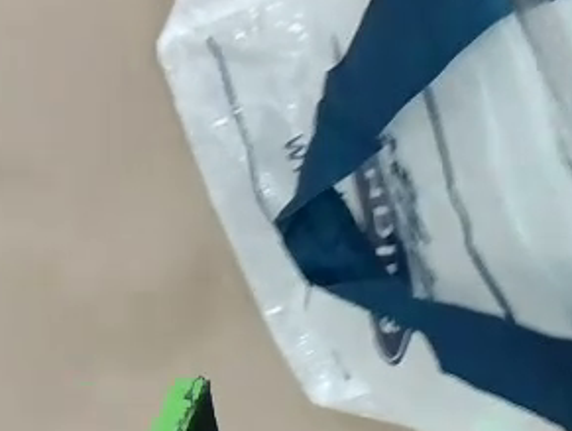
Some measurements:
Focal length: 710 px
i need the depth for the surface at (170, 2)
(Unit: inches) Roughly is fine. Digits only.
16
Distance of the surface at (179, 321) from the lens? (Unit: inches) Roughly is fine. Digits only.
16
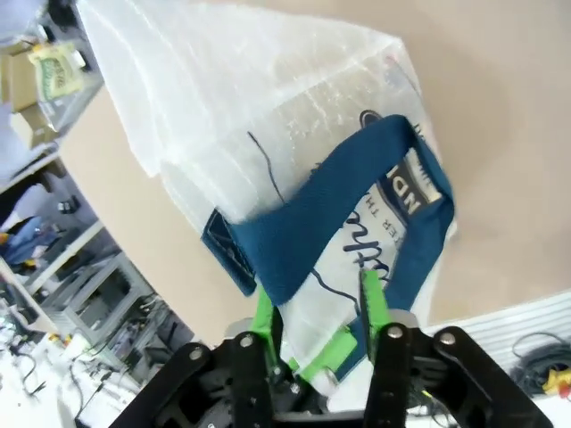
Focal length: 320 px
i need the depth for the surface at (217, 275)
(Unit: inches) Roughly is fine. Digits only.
21
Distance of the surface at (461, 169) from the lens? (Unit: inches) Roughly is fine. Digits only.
13
